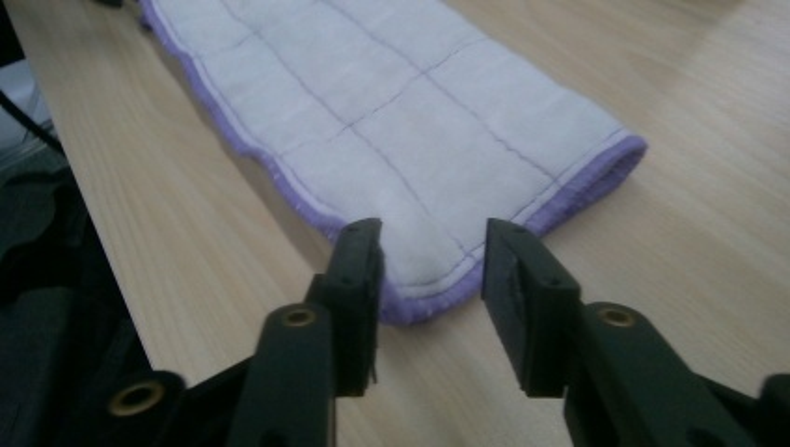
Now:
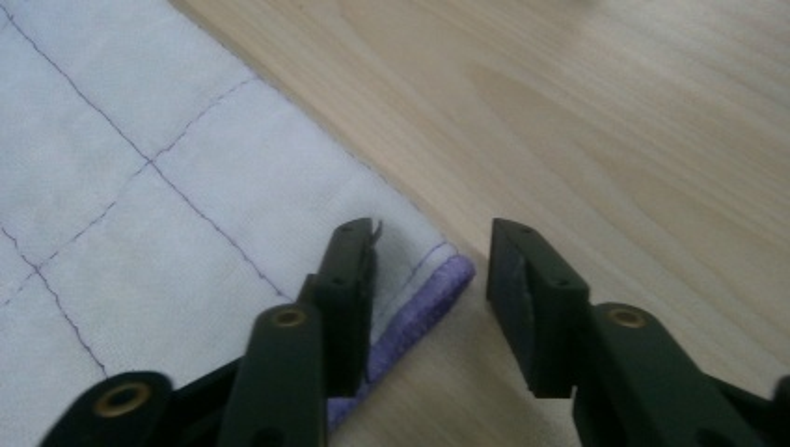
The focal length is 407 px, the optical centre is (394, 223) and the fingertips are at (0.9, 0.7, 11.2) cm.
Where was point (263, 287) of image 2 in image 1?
[500, 146]
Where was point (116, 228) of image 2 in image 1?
[404, 104]
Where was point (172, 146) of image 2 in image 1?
[438, 65]
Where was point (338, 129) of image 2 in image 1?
[548, 67]
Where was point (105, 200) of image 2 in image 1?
[394, 91]
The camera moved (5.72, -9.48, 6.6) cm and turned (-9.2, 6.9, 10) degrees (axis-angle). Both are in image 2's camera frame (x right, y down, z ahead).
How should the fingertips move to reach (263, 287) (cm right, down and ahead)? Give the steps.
Same point in image 1: (500, 146)
Lens distortion: small
Corrected for the turn = (500, 146) rotated by (9.2, -6.9, -10) degrees = (432, 65)
Parallax in y = 65 - 287 = -222 px
Pixels from centre = 65 - 223 = -158 px
Depth = (focal length * move down - pixels from centre * move ahead) / parallax = (407 * (-9.48) - (-158) * 6.6) / (-222) = (-3858.36 - (-1042.8)) / (-222) = -2815.56 / (-222) = 12.7 cm
Right of the camera = (x - centre x) * depth / focal length = (263 - 394) * 12.7 / 407 = -4.1 cm
Down from the camera = (y - centre y) * depth / focal length = (287 - 223) * 12.7 / 407 = 2.0 cm
Offset = (right, down, depth) - fingertips = (-4.1, 2.0, 12.7) - (0.9, 0.7, 11.2) = (-5.0, 1.3, 1.5) cm
Between the fingers? maybe
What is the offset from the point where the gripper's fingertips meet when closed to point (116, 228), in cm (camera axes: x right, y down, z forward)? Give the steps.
Same point in image 1: (404, 104)
Lens distortion: small
Corrected for the turn = (404, 104) rotated by (9.2, -6.9, -10) degrees = (326, 32)
Parallax in x = 326 - 116 = 210 px
Pixels from centre = 326 - 394 = -68 px
Depth = (focal length * move right - pixels from centre * move ahead) / parallax = (407 * 5.72 - (-68) * 6.6) / 210 = (2328.04 - (-448.8)) / 210 = 2776.84 / 210 = 13.2 cm
Right of the camera = (x - centre x) * depth / focal length = (116 - 394) * 13.2 / 407 = -9.0 cm
Down from the camera = (y - centre y) * depth / focal length = (228 - 223) * 13.2 / 407 = 0.2 cm
Offset = (right, down, depth) - fingertips = (-9.0, 0.2, 13.2) - (0.9, 0.7, 11.2) = (-9.9, -0.5, 2.0) cm
Between the fingers? no
